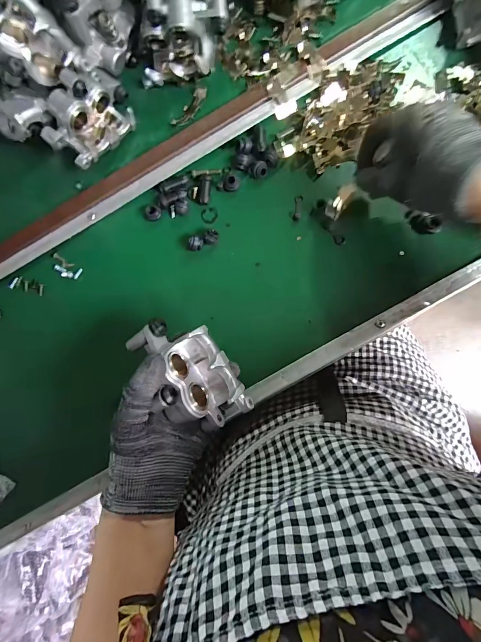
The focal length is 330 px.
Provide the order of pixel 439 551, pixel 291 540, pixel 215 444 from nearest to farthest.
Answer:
pixel 439 551 → pixel 291 540 → pixel 215 444

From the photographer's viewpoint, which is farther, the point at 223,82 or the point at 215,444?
the point at 215,444

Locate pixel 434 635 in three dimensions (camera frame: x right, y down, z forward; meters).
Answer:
(0.088, 0.142, 0.148)

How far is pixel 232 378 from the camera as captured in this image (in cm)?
29.1

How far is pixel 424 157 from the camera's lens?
245 millimetres

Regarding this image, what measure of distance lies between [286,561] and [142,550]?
5.30 inches

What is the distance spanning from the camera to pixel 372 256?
352 millimetres

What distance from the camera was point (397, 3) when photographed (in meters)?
0.372

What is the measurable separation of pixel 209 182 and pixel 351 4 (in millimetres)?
271

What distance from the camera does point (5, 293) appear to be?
1.263ft

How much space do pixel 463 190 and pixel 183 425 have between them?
28.4cm

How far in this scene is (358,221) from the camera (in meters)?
0.355

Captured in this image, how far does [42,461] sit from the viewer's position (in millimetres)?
367

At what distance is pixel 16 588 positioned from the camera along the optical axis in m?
0.740

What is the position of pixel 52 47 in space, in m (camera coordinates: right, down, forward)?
(-0.202, -0.293, 0.353)

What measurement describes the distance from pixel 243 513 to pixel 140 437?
9.5 cm

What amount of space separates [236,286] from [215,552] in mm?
240

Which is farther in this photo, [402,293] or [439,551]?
[402,293]

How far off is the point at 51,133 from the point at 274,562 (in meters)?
0.428

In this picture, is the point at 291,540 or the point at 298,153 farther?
the point at 298,153

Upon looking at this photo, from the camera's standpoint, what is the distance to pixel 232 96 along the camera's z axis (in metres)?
0.381

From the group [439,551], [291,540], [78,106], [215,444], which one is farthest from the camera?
[215,444]

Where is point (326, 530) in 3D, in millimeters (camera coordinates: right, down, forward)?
(52, 126, 198)
